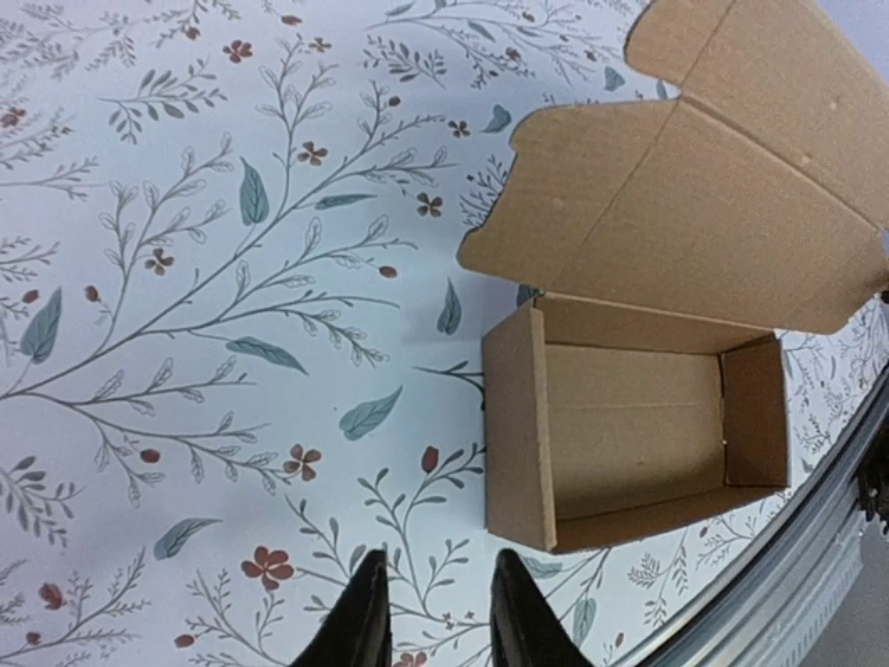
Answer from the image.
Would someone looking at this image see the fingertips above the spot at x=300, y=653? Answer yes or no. Yes.
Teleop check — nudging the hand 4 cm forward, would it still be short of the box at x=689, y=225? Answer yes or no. Yes.
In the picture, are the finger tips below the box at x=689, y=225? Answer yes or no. Yes.
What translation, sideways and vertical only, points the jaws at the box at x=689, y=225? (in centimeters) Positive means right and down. (8.8, -5.6)
